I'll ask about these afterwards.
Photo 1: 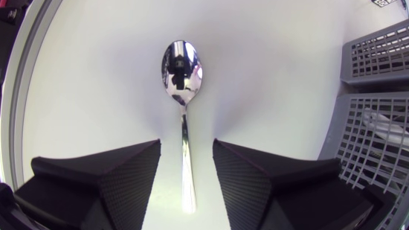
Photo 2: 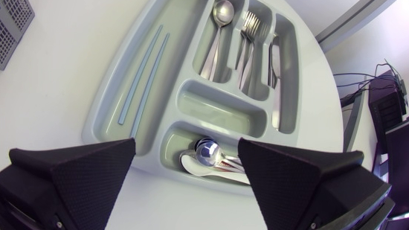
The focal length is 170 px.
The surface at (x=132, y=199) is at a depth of 18.5 cm.
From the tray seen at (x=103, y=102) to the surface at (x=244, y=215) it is 25.7 cm.
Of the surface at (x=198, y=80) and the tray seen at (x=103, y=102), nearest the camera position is the tray seen at (x=103, y=102).
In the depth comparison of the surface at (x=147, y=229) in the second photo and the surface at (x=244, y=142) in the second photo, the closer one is the surface at (x=244, y=142) in the second photo.
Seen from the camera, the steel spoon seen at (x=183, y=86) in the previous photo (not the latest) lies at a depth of 12.7 cm.
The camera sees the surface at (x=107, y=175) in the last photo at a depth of 6.6 cm.
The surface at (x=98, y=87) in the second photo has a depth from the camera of 20.1 cm.
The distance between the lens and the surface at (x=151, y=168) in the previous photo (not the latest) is 11.2 cm.
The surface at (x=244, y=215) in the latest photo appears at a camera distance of 22.8 cm.
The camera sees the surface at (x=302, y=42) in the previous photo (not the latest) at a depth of 12.5 cm.
